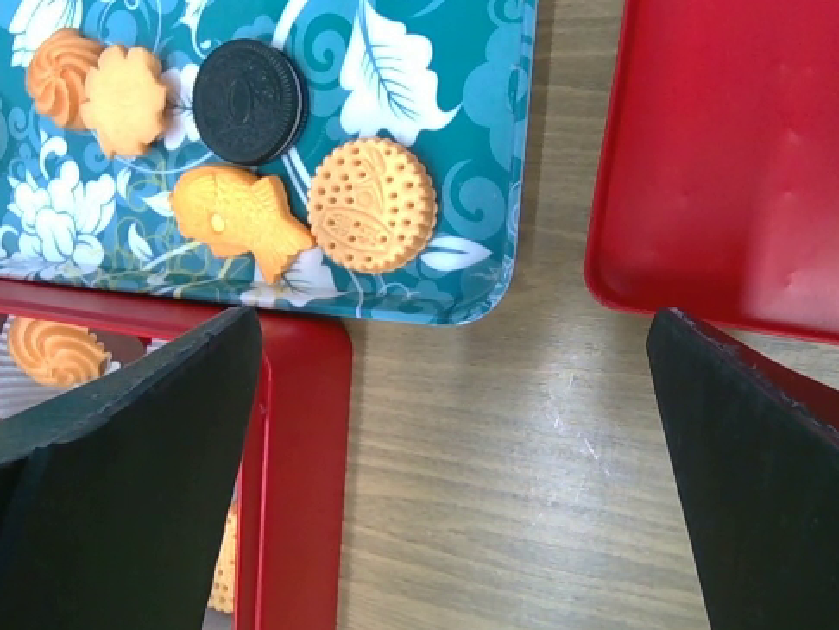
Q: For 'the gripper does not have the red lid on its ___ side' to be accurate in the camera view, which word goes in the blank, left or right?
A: left
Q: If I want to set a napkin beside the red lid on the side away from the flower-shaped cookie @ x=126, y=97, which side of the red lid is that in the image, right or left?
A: right
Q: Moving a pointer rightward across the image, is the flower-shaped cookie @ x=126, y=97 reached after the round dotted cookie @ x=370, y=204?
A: no
